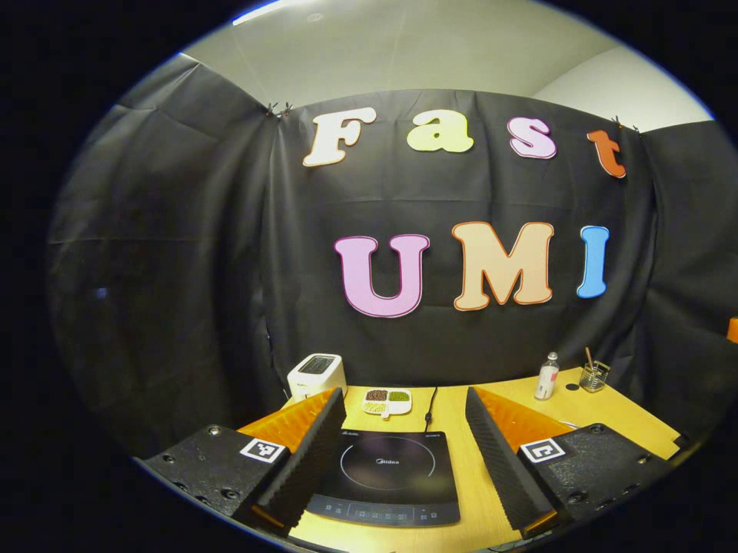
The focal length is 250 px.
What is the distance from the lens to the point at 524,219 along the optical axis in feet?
2.143

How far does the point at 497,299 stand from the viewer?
68.9 centimetres

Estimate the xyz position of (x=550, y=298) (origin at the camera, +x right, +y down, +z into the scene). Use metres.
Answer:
(0.605, 0.081, 0.658)

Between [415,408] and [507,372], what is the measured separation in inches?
14.46

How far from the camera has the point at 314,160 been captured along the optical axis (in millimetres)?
788

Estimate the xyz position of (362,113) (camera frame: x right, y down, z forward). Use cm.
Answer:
(-5.7, -70.5, 74.4)

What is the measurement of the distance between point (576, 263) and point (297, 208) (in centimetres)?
101.4

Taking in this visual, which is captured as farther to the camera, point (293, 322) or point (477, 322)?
point (293, 322)

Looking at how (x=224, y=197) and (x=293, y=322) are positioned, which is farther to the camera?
(x=293, y=322)

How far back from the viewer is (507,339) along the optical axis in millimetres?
702

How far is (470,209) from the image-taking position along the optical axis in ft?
2.265

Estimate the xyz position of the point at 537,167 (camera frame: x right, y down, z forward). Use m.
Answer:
(0.564, -0.445, 0.625)

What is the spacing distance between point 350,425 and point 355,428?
0.058ft

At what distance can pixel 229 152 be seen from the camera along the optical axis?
66.2 cm

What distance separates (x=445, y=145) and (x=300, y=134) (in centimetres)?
56.0

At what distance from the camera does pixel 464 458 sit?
385mm

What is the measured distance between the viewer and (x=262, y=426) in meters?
0.086

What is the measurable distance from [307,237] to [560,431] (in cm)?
84.4

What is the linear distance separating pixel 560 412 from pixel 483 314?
1.496 feet

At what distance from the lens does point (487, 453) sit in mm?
73
